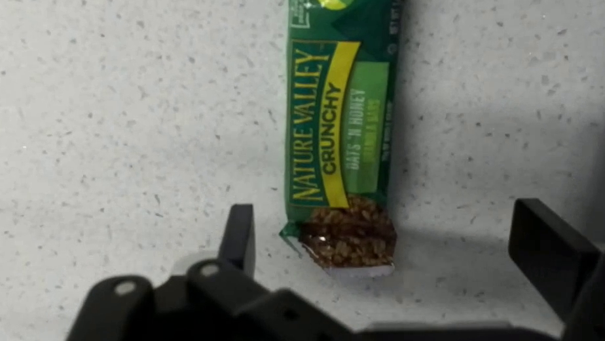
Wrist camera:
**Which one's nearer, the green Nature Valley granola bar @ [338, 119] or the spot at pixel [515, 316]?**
The green Nature Valley granola bar @ [338, 119]

